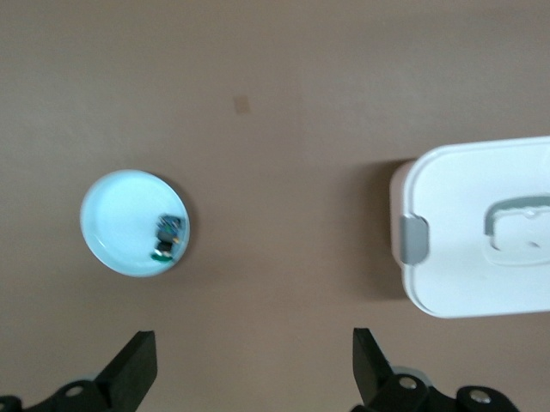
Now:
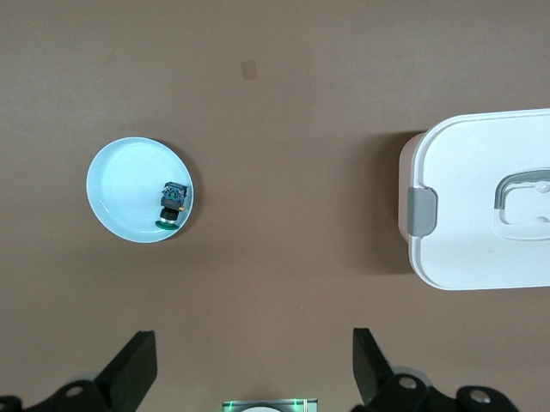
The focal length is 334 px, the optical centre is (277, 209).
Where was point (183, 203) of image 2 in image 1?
[178, 236]
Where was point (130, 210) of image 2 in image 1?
[124, 243]
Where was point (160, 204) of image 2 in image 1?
[155, 237]
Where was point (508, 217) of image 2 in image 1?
[498, 243]
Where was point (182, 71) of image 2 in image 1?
[176, 107]
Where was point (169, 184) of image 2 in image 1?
[164, 216]
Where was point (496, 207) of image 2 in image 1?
[486, 234]
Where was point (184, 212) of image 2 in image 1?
[179, 244]
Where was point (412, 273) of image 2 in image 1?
[407, 300]
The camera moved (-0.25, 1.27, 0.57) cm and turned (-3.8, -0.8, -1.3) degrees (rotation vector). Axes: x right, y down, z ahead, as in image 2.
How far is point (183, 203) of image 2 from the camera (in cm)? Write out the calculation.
Same point in image 1: (178, 236)
Lens distortion: small
With the camera's turn undone = (178, 236) rotated by (3.8, 0.8, 1.3) degrees = (183, 212)
Parallax in y = 212 - 203 = 9 px, too small to triangulate
Estimated depth ≈ 57.6 cm
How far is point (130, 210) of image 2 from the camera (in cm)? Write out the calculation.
Same point in image 1: (124, 243)
Lens distortion: small
With the camera's turn undone = (124, 243) rotated by (3.8, 0.8, 1.3) degrees = (130, 217)
Parallax in y = 217 - 210 = 7 px, too small to triangulate
Estimated depth ≈ 59.6 cm
